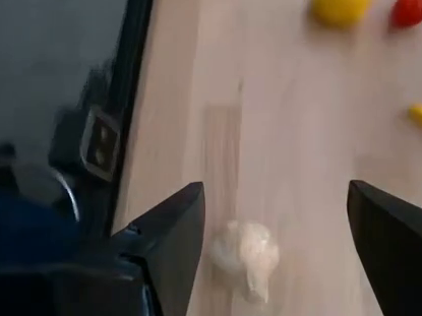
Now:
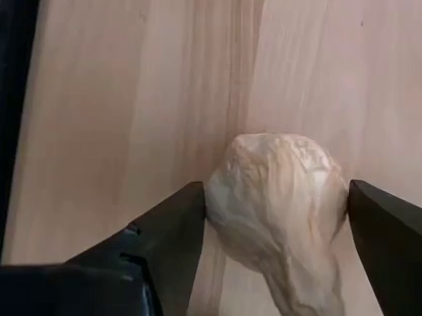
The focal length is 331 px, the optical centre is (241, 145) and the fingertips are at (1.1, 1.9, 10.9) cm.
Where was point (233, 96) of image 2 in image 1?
[227, 200]
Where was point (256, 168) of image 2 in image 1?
[236, 236]
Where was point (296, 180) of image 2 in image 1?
[253, 242]
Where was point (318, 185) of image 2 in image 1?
[263, 245]
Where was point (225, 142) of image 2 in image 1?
[224, 226]
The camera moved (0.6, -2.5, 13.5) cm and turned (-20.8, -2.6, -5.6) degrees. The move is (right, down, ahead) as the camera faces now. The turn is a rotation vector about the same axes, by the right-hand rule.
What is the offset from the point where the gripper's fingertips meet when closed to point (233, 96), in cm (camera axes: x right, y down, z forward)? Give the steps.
In image 1: (227, 200)
Lens distortion: too large to triangulate
Estimated depth ≈ 13.3 cm
Right of the camera = (x − centre x) × depth ÷ focal length = (233 − 241) × 13.3 ÷ 331 = -0.3 cm
Down from the camera = (y − centre y) × depth ÷ focal length = (96 − 145) × 13.3 ÷ 331 = -2.0 cm
Offset = (right, down, depth) − fingertips = (-0.3, -2.0, 13.3) − (1.1, 1.9, 10.9) = (-1.4, -3.9, 2.4) cm
Would the fingertips close on that exact spot? no
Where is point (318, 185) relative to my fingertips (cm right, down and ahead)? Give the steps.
In image 1: (263, 245)
Lens distortion: small
Corrected for the turn = (263, 245) rotated by (20.8, 2.6, 5.6) degrees = (273, 125)
Disparity in y = 125 − 185 = -60 px
Pixels from centre = 125 − 145 = -20 px
Depth = (focal length × move down − pixels from centre × move ahead) ÷ disparity = (331 × (-2.5) − (-20) × 13.5) ÷ (-60) = (-827.5 − (-270)) ÷ (-60) = -557.5 ÷ (-60) = 9.3 cm
Right of the camera = (x − centre x) × depth ÷ focal length = (318 − 241) × 9.3 ÷ 331 = 2.2 cm
Down from the camera = (y − centre y) × depth ÷ focal length = (185 − 145) × 9.3 ÷ 331 = 1.1 cm
Offset = (right, down, depth) − fingertips = (2.2, 1.1, 9.3) − (1.1, 1.9, 10.9) = (1.1, -0.8, -1.6) cm
Would the fingertips close on that exact spot? maybe
